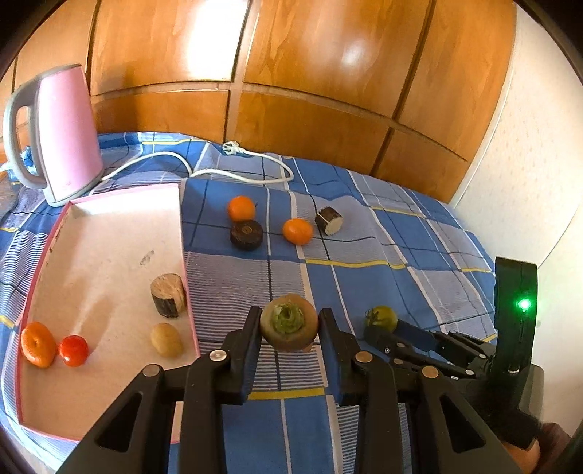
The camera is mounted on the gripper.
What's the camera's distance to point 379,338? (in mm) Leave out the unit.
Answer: 174
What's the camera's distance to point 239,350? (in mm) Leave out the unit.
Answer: 83
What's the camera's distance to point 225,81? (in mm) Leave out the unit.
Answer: 344
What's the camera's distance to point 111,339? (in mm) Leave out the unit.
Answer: 139
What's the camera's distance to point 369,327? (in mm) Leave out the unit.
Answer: 191
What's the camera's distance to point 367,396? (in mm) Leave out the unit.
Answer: 59
